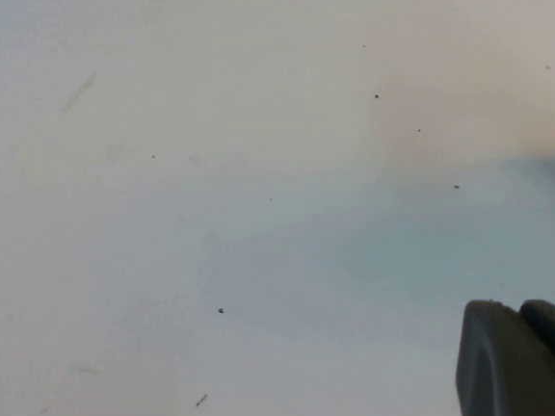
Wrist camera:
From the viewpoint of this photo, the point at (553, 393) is 7.6 cm away.
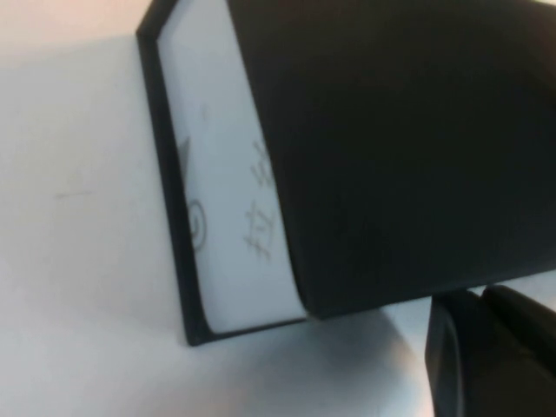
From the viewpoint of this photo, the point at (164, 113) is 12.0 cm away.
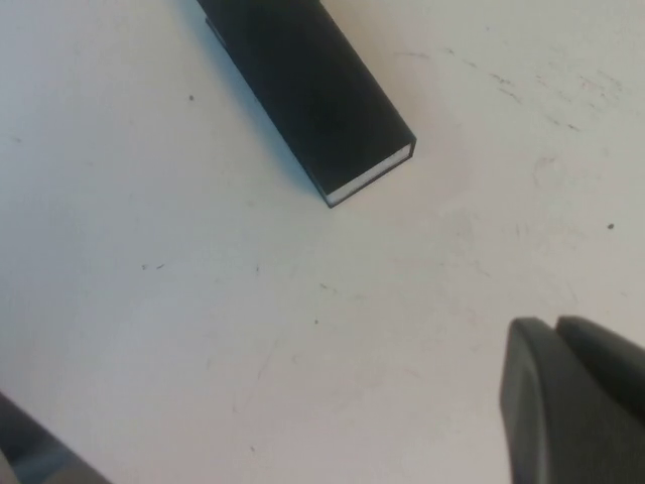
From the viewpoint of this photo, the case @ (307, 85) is 40.0 cm away.
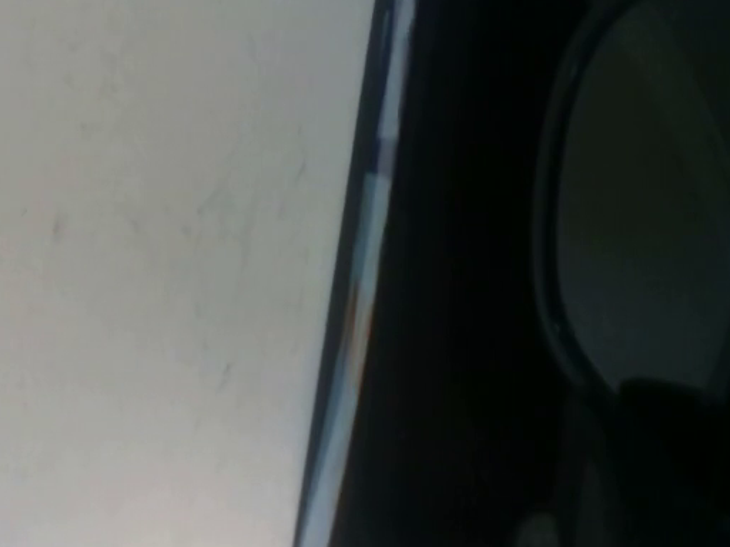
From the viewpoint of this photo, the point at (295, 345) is 20.6 cm away.
